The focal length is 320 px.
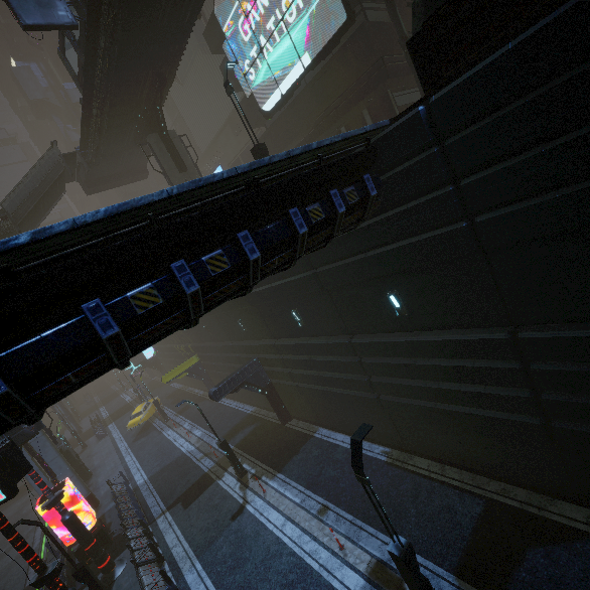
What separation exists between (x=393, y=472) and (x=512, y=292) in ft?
31.1

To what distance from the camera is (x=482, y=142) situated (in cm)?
670

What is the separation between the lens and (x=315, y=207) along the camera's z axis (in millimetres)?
7207

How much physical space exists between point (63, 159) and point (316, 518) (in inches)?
1180

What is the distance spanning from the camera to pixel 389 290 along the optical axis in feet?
34.7

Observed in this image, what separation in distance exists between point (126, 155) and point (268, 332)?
2200 centimetres

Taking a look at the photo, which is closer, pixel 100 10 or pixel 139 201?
pixel 139 201

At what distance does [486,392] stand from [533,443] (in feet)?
6.81

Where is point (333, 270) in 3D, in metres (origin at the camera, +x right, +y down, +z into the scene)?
(1.41, -0.88, 11.67)

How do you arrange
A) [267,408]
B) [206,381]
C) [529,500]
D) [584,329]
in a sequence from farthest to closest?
[206,381] > [267,408] > [529,500] > [584,329]

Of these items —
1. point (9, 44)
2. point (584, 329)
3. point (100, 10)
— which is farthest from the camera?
point (9, 44)

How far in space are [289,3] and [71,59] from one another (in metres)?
53.9

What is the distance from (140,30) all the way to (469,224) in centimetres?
1908

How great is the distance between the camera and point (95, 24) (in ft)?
53.1

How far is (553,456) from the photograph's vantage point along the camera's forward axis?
9171mm

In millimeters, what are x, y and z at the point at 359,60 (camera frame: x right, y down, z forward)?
(3610, -12935, 18136)

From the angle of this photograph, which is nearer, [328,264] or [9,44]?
[328,264]

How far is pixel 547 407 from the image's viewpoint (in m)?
8.37

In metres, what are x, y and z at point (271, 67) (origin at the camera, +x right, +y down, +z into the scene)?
(-1.57, -15.24, 22.11)

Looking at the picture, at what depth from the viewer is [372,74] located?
63.4 feet

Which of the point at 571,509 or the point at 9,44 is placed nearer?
the point at 571,509

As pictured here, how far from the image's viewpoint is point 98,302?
177 inches

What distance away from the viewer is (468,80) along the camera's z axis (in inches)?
252
